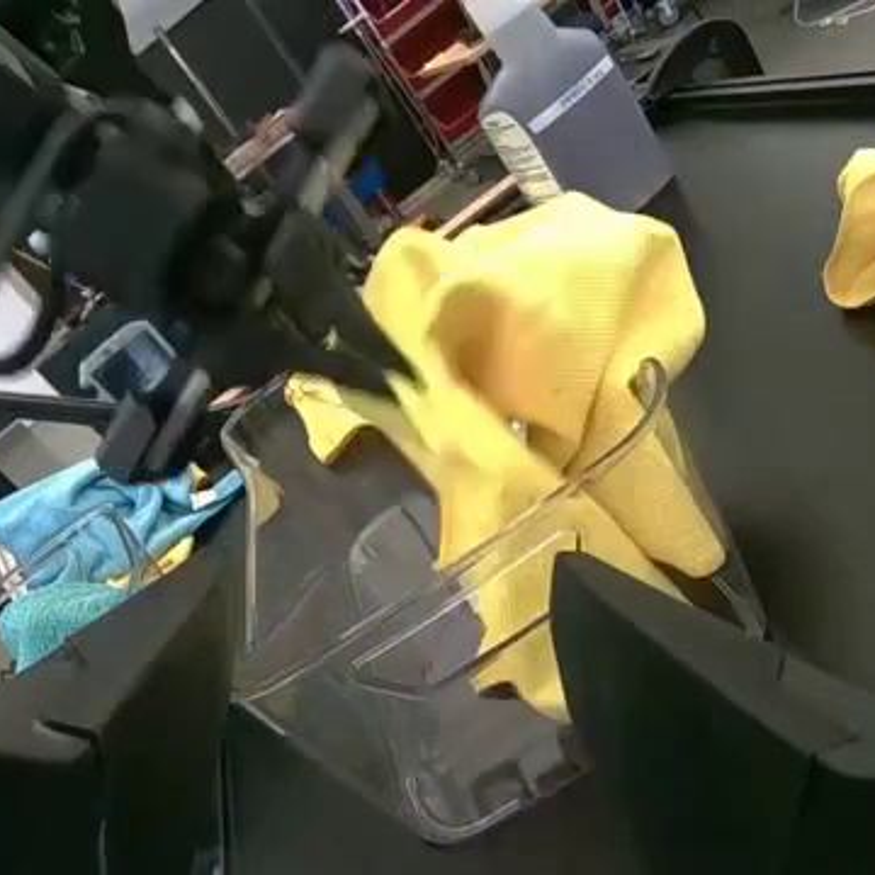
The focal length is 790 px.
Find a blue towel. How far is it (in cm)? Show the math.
Location: (57, 531)
Endpoints: (59, 472), (129, 572)
Apparent span = sqrt((129 - 59)^2 + (572 - 472)^2) = 122 px
Actual span ≈ 6.8 cm
Distance from the camera = focal length * actual span / apparent span = 790 * 6.8 / 122 = 44.0 cm
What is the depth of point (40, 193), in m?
0.264
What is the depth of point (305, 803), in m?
0.336
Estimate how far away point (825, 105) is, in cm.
53.5
